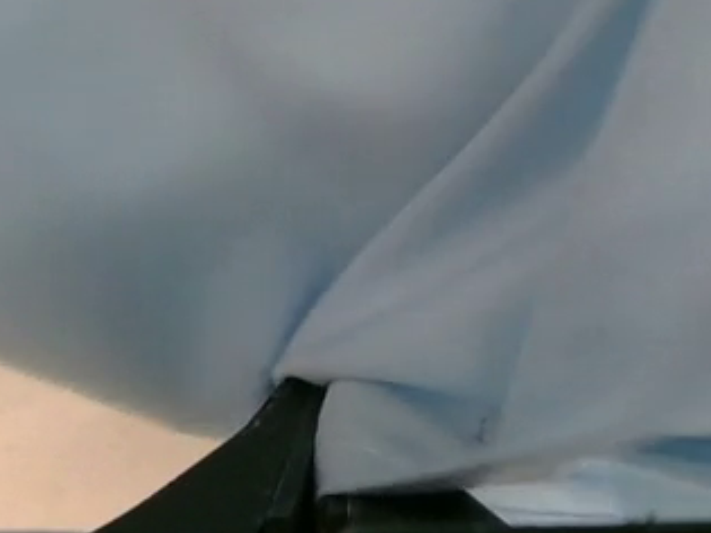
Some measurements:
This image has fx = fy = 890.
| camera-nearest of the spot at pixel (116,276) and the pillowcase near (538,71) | the pillowcase near (538,71) |
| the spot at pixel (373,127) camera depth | 0.231m |
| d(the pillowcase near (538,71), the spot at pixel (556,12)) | 0.015m |
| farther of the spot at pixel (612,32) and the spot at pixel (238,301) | the spot at pixel (238,301) |
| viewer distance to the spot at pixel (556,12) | 0.215m |
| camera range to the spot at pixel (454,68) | 0.224m |
